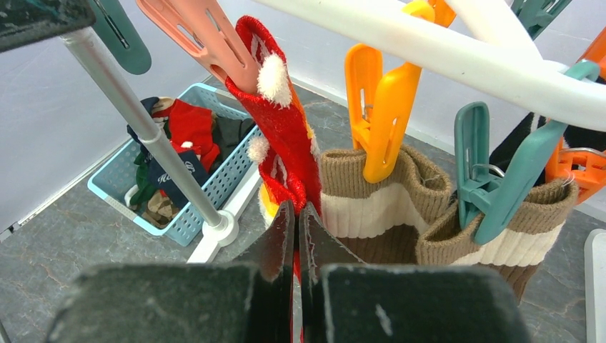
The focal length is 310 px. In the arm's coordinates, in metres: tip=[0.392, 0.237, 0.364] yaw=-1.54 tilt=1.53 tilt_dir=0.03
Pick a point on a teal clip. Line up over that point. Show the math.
Teal clip: pixel (480, 198)
Spot straight below the gripper: (298, 207)
Gap right in the picture ≈ 0.075 m
Gap up in the picture ≈ -0.011 m (as if seen from straight overhead; perspective puts the point's pixel above the landing spot)
Picture right, in the arm's axes = (cos(yaw), sin(yaw)) = (cos(-1.54), sin(-1.54)) = (0.031, -1.000)
Picture up, in the arm's axes = (-sin(yaw), cos(yaw)) = (1.000, 0.031)
Move = gap right × picture right + gap up × picture up = 0.075 × (0.031, -1.000) + (-0.011) × (1.000, 0.031) = (-0.009, -0.075) m
New position = tip + move = (0.392, 0.237) + (-0.009, -0.075) = (0.383, 0.162) m
Distance to move = √((-0.009)² + (-0.075)²) = 0.076 m
Lined up to begin with (within 0.02 m)? 0.076 ≥ 0.02, so no
